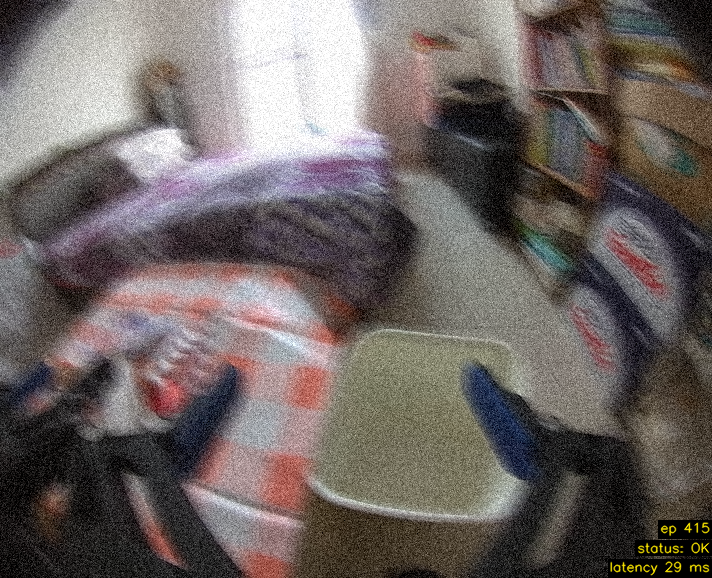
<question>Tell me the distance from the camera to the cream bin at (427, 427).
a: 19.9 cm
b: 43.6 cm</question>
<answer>b: 43.6 cm</answer>
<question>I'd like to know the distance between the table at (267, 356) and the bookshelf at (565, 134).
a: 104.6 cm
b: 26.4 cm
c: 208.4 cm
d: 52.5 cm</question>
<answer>a: 104.6 cm</answer>
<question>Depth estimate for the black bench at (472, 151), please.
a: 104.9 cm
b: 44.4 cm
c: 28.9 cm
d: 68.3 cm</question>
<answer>a: 104.9 cm</answer>
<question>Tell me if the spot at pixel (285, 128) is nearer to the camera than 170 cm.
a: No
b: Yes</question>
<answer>a: No</answer>
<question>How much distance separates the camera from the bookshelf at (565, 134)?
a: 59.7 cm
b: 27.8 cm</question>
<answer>a: 59.7 cm</answer>
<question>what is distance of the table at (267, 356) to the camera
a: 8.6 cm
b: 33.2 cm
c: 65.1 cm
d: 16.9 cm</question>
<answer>b: 33.2 cm</answer>
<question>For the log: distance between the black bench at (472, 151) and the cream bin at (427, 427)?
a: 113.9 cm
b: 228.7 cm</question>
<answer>a: 113.9 cm</answer>
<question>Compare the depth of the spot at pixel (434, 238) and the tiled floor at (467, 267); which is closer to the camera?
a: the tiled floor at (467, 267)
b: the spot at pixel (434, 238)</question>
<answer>a: the tiled floor at (467, 267)</answer>
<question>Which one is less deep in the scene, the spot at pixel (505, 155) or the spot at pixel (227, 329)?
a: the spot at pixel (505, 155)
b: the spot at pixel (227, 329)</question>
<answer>b: the spot at pixel (227, 329)</answer>
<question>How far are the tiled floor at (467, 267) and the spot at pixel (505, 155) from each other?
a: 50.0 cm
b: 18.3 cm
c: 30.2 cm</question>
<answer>a: 50.0 cm</answer>
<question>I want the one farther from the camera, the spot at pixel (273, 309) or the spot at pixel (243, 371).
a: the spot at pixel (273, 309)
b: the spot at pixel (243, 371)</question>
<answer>a: the spot at pixel (273, 309)</answer>
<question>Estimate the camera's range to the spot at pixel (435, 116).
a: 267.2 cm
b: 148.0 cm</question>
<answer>b: 148.0 cm</answer>
